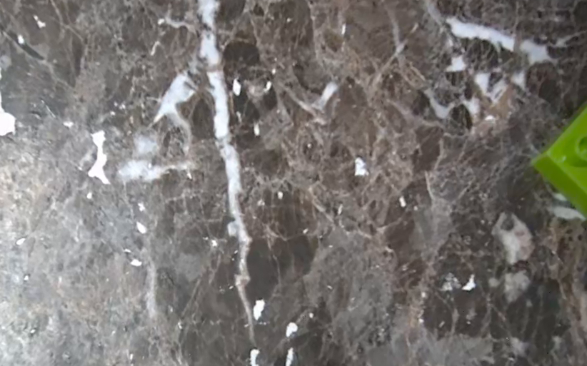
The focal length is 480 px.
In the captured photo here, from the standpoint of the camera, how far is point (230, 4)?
19.4cm

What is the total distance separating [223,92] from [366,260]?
0.254 feet

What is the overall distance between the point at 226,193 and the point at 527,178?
0.356ft

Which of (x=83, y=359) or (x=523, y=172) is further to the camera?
(x=523, y=172)

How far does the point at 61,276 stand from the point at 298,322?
8.5cm

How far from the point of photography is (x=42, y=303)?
0.15 m

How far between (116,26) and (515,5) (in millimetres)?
150

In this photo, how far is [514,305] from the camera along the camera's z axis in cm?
17.8

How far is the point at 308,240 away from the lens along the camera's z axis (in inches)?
6.83

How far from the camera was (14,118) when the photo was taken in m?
0.17

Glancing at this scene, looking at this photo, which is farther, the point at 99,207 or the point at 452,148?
the point at 452,148

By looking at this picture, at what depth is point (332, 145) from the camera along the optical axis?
0.606 ft

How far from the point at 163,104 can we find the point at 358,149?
0.239ft

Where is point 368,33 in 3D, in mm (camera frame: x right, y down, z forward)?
(26, -50, 199)

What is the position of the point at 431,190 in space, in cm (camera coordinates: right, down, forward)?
(4.8, 0.4, 18.6)

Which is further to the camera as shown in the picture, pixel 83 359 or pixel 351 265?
pixel 351 265

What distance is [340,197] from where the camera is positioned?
0.18 metres

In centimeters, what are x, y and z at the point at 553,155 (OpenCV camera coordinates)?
(8.7, -0.6, 18.6)

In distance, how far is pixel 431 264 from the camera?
0.18 meters

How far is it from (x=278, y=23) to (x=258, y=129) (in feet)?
0.13

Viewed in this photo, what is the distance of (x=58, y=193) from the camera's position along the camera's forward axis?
164 millimetres
